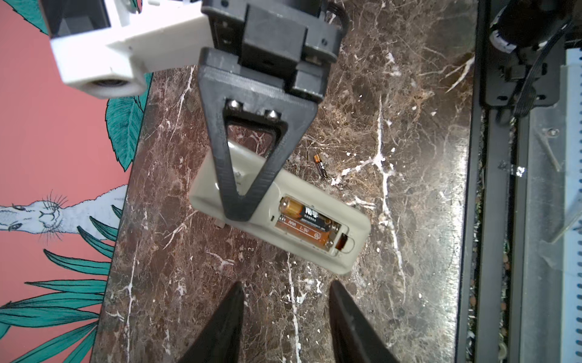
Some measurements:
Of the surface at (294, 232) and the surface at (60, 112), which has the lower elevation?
the surface at (60, 112)
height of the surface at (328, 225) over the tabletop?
196 mm
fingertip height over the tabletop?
253 mm
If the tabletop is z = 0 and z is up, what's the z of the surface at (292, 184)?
216 mm
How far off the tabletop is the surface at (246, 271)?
0 mm
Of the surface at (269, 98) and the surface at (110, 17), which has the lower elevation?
the surface at (269, 98)
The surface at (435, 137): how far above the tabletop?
0 mm
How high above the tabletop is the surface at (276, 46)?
273 mm
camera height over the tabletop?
346 mm
